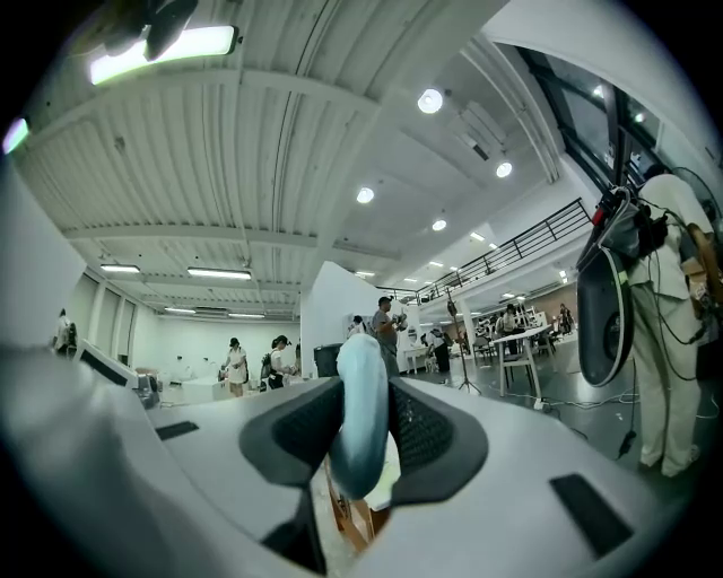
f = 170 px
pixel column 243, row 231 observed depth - 1.95 metres
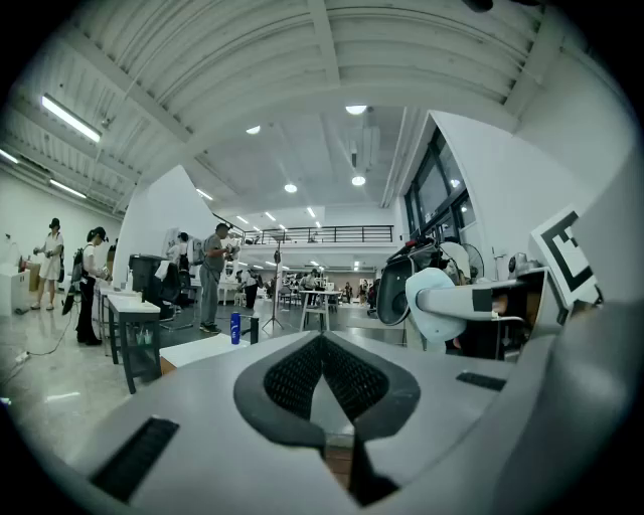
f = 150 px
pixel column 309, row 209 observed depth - 7.98 metres
